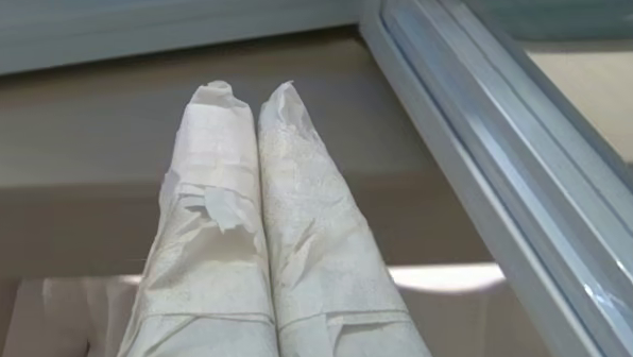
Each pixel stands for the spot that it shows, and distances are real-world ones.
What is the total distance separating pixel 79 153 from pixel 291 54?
17.1 cm

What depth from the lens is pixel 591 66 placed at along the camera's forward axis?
51.3 centimetres

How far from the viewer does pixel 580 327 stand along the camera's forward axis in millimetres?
298

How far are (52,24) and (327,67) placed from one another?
0.190m

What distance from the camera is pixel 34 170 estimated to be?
39.8 cm

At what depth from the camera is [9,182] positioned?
15.35 inches

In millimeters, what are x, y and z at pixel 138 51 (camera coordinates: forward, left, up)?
(468, 124, 88)

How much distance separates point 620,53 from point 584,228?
0.262 m

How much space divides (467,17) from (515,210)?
13.8 centimetres

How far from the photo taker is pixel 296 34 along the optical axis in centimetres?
51.8

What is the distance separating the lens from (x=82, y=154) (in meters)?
0.410

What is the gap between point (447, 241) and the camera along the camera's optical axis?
0.476 m

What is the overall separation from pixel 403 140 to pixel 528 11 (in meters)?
0.153

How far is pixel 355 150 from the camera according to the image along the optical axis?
1.420 ft

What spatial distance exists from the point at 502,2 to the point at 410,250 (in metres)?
0.188

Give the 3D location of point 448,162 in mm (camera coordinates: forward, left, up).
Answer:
(383, -67, 8)

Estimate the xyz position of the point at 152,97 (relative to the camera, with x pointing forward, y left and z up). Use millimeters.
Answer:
(454, 110, 54)

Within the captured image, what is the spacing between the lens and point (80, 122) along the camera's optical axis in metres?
0.431
